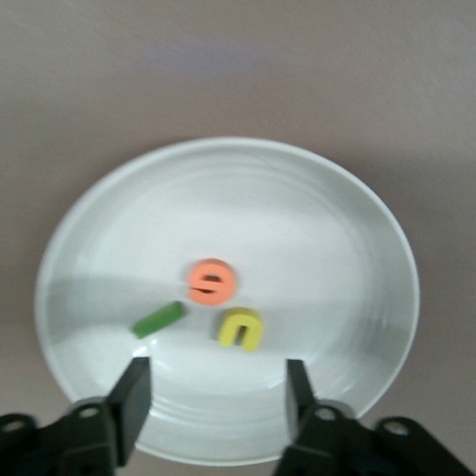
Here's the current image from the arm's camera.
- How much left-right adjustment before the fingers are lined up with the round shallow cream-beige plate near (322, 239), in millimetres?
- For the fingers to line up with the round shallow cream-beige plate near (322, 239), the hand should shift 53 millimetres to the right.
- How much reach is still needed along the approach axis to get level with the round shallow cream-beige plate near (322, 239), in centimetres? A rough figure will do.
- The round shallow cream-beige plate near (322, 239) lies ahead of the gripper tips, along the gripper axis, by 5 centimetres.
